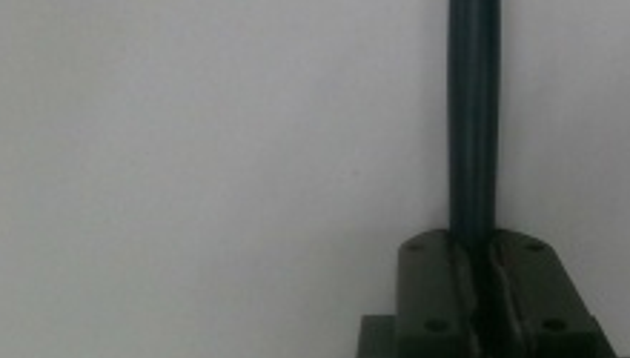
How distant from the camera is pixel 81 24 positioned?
0.109 m

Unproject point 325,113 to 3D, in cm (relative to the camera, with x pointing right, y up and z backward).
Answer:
(0.2, 1.1, -10.4)

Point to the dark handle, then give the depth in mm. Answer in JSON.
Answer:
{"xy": [473, 84], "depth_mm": 89}

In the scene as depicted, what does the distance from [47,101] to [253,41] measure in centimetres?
3.5

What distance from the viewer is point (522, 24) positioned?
98 millimetres

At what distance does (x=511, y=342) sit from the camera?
0.230ft

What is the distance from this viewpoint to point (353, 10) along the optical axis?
4.01 inches

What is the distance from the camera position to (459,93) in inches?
3.58

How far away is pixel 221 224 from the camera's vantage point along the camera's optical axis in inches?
4.29

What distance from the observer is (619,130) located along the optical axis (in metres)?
0.097

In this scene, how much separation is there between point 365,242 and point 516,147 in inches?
1.18

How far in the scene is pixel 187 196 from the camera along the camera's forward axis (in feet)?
0.359

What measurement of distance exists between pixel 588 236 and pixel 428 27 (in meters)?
0.044

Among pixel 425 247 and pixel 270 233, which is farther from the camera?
pixel 270 233

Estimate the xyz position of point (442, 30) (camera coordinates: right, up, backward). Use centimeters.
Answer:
(2.1, 2.4, -10.0)

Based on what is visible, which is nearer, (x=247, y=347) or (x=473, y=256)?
(x=473, y=256)

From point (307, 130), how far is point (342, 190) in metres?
0.011
